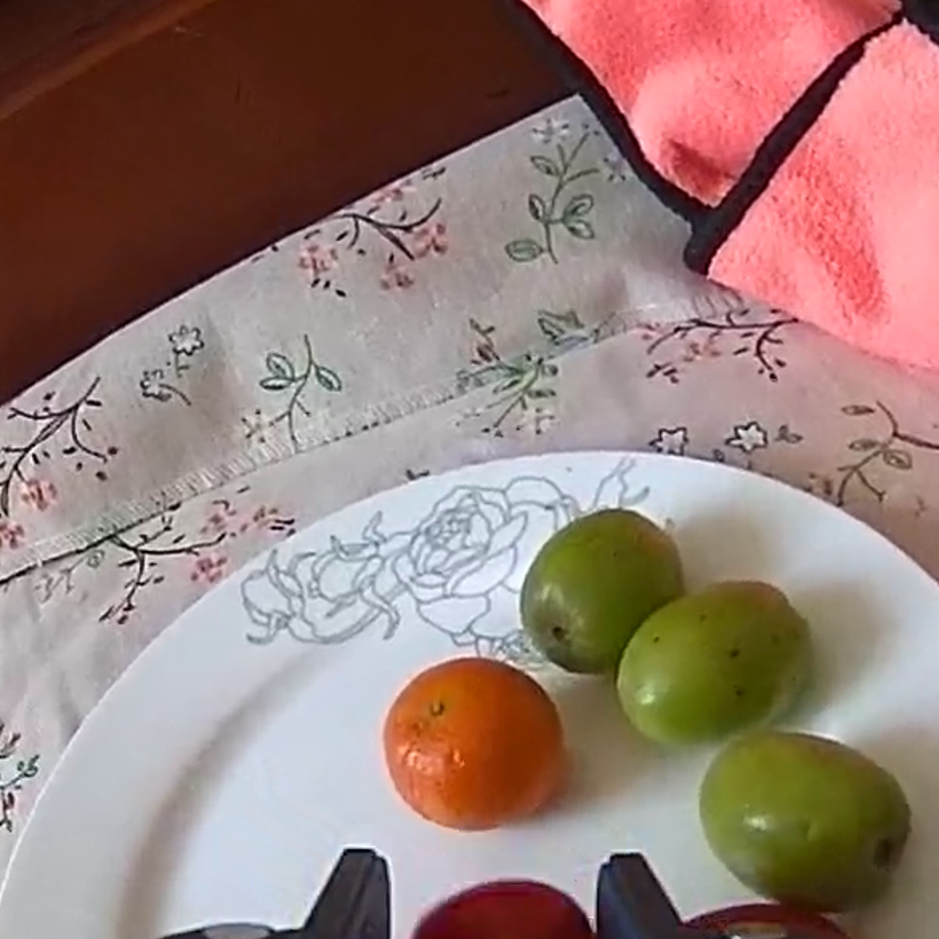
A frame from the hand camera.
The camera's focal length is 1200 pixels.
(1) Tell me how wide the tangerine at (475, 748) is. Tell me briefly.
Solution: The breadth of the tangerine at (475, 748) is about 33 millimeters.
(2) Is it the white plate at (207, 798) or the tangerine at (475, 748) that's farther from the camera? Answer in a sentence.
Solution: Comparing the tangerine at (475, 748) and the white plate at (207, 798), the more distant object is the white plate.
